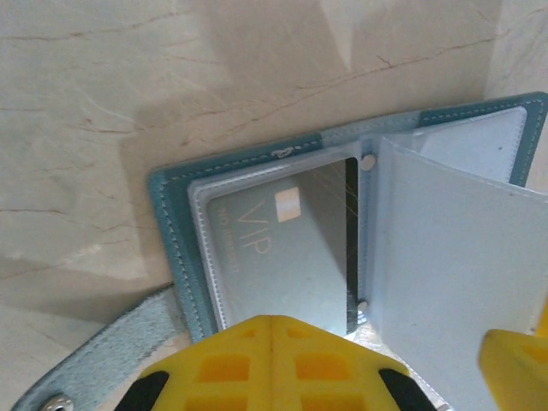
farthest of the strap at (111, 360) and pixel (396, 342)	pixel (396, 342)
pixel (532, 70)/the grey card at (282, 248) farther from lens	pixel (532, 70)
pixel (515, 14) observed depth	0.133 metres
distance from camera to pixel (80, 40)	0.078 metres
